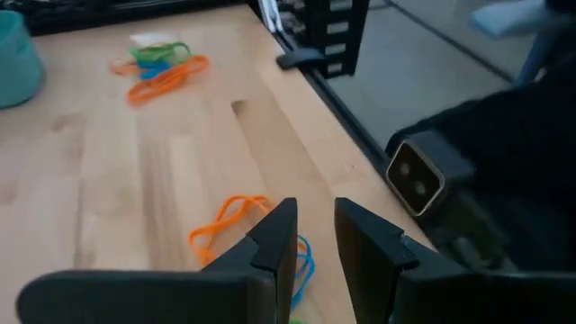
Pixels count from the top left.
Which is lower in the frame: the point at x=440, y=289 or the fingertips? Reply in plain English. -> The point at x=440, y=289 is lower in the frame.
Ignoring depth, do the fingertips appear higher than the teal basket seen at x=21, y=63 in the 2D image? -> No.
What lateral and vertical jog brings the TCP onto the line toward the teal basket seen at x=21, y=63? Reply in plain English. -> It needs 283 mm to the left and 52 mm up.
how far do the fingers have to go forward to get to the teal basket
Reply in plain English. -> Estimated 211 mm.
